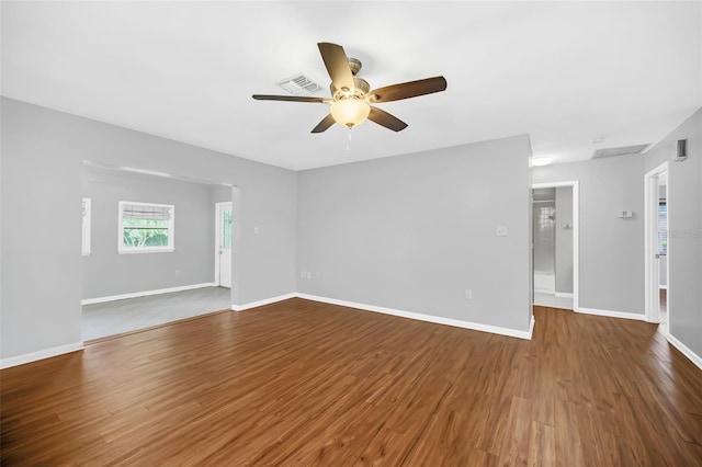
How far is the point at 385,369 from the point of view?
2.79 m

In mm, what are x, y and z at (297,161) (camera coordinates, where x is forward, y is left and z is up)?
(5125, 967, 1306)

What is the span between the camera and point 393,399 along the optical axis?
2.29 metres

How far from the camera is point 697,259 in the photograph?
2.87 meters

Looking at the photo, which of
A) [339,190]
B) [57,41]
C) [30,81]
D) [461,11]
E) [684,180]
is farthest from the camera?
[339,190]

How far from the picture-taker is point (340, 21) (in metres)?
1.69

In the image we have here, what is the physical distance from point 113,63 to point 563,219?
23.1 ft

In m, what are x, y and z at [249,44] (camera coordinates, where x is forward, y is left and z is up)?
(1.91, 0.69, 1.28)

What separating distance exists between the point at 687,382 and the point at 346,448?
3154 mm

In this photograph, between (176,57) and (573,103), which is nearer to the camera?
(176,57)

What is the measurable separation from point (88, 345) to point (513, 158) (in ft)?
18.6

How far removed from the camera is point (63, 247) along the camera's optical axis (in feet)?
10.1

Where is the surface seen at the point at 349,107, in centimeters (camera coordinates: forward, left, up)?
(197, 1, 88)

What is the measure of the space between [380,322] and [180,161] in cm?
373

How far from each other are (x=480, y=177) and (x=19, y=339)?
5527mm

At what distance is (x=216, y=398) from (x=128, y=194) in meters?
5.31

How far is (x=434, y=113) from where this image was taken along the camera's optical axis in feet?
9.79

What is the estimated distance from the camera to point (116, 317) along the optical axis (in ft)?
14.4

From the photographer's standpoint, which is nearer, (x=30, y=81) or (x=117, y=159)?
(x=30, y=81)

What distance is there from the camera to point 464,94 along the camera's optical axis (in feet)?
8.42

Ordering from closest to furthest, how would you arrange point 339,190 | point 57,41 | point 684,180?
point 57,41, point 684,180, point 339,190

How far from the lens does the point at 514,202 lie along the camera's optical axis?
3.68 metres

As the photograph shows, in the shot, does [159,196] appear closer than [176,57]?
No
